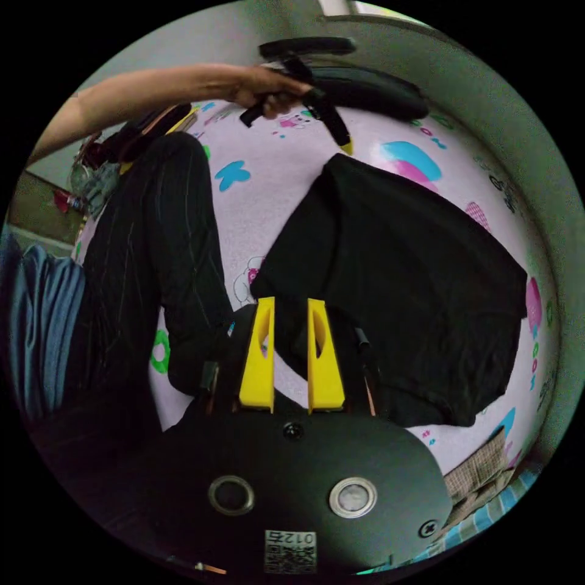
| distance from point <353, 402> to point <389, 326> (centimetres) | 20.7 |
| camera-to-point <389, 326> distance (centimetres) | 22.5 |
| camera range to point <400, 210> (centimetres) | 23.0 |
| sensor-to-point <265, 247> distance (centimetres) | 26.7 |
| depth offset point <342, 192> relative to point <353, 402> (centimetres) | 18.6 |
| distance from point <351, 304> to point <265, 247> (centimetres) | 16.1 |
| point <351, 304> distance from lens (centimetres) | 23.6 |
